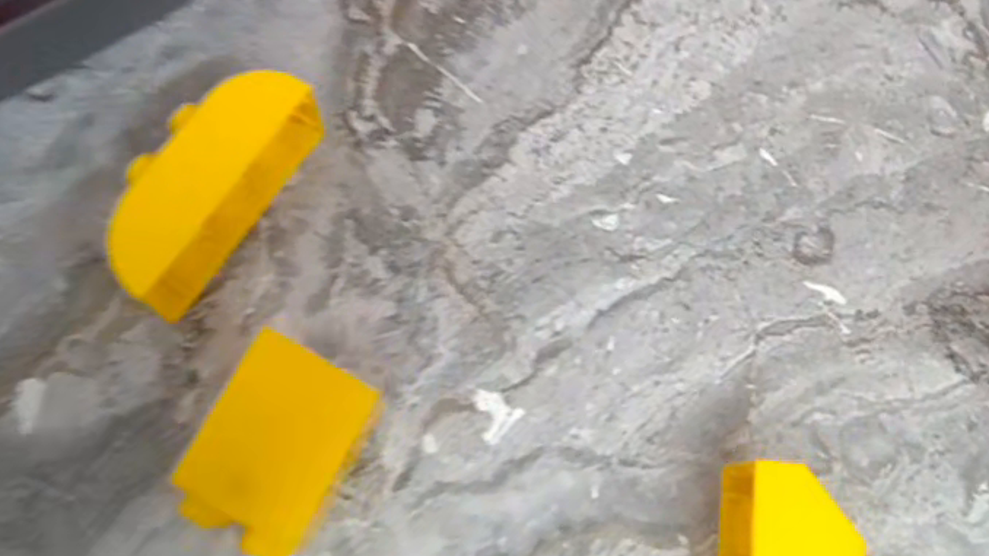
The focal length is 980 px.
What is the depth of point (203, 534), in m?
0.249
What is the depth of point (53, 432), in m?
0.250
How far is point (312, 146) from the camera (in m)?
0.278
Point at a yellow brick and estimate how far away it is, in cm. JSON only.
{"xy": [293, 415], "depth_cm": 23.0}
